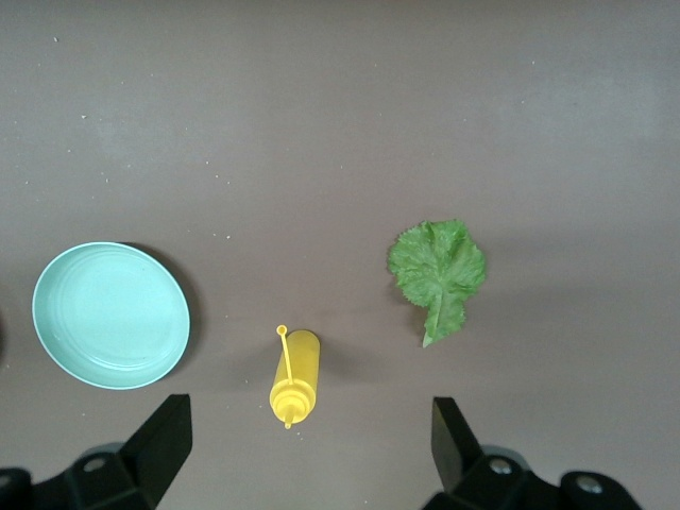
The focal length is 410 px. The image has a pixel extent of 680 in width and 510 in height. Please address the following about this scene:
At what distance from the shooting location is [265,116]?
49.7cm

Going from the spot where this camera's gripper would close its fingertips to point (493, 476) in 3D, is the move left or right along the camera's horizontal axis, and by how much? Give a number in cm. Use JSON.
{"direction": "right", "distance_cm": 4.8}

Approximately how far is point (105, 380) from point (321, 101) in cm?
46.0

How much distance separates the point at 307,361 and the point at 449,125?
32.8 cm

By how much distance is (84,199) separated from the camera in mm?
515

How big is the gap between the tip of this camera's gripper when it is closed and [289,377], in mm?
264

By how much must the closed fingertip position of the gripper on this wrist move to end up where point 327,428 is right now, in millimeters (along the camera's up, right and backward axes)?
(-186, -11, -421)

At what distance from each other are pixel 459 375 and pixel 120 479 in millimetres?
528

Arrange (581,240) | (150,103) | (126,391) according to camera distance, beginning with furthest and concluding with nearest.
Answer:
(126,391) → (581,240) → (150,103)

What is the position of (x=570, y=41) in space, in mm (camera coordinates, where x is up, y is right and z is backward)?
(255, 270, -484)

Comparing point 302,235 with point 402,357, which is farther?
point 402,357

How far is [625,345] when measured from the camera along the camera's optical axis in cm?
56.3

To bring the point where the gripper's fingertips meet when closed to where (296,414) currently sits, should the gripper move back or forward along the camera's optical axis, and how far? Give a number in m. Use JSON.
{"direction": "forward", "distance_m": 0.245}

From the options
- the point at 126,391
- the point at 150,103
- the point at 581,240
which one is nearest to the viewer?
the point at 150,103

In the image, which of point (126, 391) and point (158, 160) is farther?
point (126, 391)

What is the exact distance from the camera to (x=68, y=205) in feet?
1.696

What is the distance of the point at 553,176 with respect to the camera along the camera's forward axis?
0.515m

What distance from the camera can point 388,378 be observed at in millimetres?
570

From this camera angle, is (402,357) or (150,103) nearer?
(150,103)

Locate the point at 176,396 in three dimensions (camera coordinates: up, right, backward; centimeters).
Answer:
(-5.0, -5.9, -14.5)

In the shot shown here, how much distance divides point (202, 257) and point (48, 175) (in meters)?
0.214

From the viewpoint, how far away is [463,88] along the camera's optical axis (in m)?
0.493

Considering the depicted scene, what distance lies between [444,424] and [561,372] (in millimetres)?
531

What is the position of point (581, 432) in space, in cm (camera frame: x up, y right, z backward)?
(-25.6, 34.6, -59.0)

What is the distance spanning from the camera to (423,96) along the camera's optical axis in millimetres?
494

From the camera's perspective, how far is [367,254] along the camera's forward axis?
0.534 meters

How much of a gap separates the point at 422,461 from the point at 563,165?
1.486 ft
